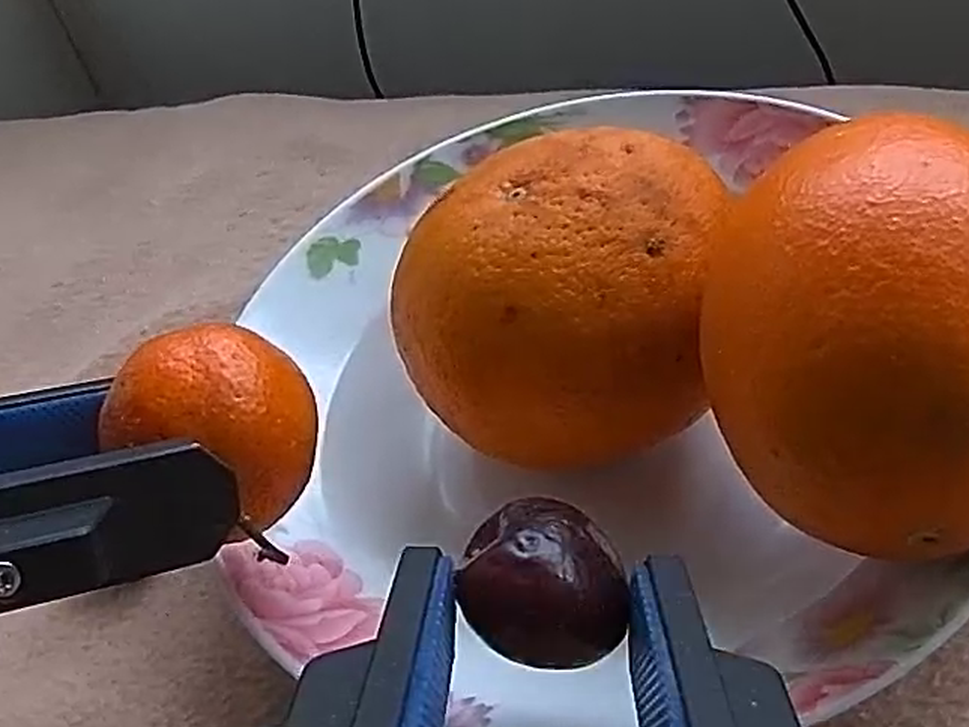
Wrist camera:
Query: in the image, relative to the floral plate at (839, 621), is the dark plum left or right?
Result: left
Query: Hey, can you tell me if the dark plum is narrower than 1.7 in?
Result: yep
